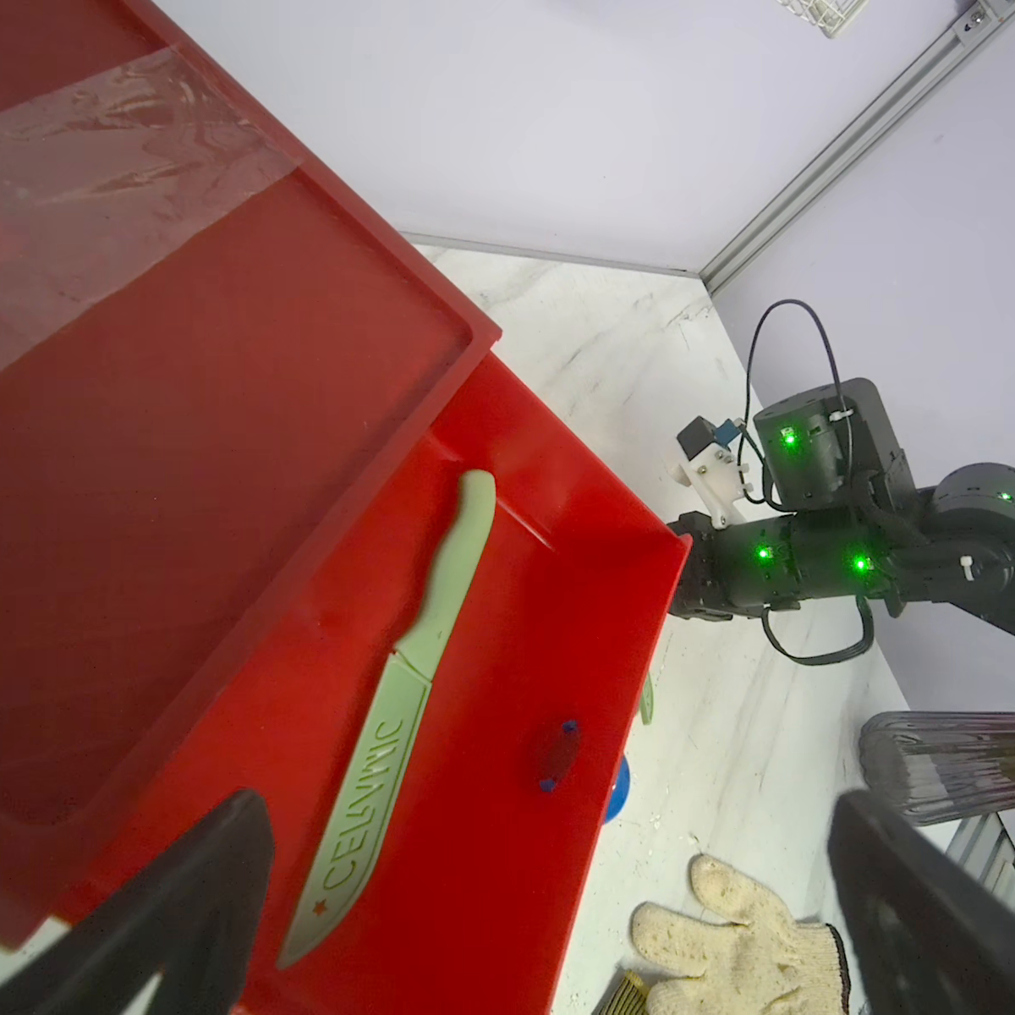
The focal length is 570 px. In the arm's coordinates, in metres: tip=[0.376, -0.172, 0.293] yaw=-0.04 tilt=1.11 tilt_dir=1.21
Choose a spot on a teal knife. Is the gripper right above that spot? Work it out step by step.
Teal knife: at (359, 819)
Going straight down, the gripper lands at: (353, 849)
Offset right in the picture ~ 0.000 m
Offset up in the picture ~ 0.008 m
Picture right, in the arm's axes = (cos(yaw), sin(yaw)) = (cos(-0.04), sin(-0.04)) = (0.999, -0.040)
Picture up, in the arm's axes = (-sin(yaw), cos(yaw)) = (0.040, 0.999)
Move = offset right * picture right + offset up * picture up = 0.000 * (0.999, -0.040) + 0.008 * (0.040, 0.999) = (0.000, 0.008) m
Target = tip + move = (0.376, -0.172) + (0.000, 0.008) = (0.376, -0.164) m
Length of the move = sqrt(0.000**2 + 0.008**2) = 0.008 m
Lined up (within 0.02 m)? 0.008 < 0.02, so yes
